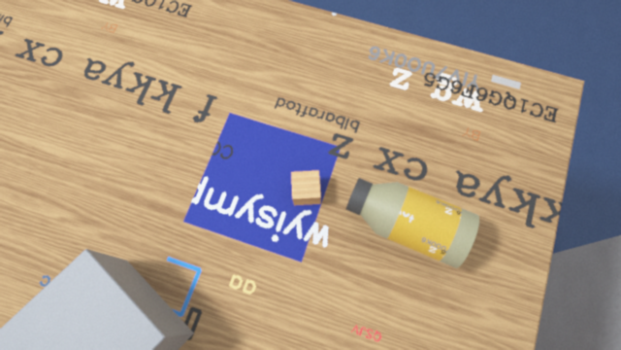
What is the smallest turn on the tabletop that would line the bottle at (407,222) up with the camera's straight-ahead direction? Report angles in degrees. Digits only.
62
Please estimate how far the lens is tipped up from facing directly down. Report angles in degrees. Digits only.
17
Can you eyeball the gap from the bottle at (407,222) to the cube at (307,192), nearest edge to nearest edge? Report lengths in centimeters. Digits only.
2.4
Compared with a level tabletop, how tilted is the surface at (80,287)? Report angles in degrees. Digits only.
0
